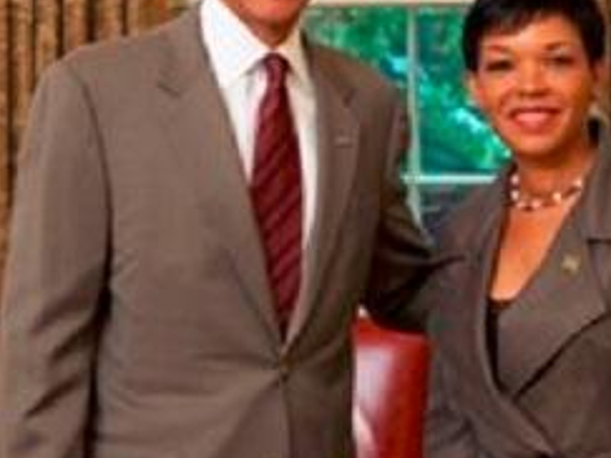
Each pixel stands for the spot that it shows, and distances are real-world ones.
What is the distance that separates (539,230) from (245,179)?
0.33 m

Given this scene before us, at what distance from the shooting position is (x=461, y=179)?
192 inches

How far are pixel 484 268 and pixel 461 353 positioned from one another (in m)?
0.09

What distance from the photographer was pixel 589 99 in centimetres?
211

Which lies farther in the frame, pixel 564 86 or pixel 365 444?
pixel 365 444

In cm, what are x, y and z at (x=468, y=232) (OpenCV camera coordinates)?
(18, 0, 218)

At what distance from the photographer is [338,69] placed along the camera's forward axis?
2.18 metres

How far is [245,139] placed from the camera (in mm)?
2082

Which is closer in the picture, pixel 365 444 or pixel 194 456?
pixel 194 456

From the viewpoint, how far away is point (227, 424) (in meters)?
2.01

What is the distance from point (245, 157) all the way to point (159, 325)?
0.20 m

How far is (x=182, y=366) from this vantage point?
6.62 feet

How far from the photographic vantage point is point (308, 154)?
82.6 inches

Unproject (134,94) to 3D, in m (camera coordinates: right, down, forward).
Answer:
(-0.18, -0.14, 2.05)

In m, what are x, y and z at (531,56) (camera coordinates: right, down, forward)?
(0.24, -0.18, 2.07)

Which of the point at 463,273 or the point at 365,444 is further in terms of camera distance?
the point at 365,444

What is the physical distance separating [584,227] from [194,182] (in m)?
0.40

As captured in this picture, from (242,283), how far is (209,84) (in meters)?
0.22

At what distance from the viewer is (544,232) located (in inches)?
83.3

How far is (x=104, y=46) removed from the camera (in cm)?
209

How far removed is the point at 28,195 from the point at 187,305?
0.65 ft
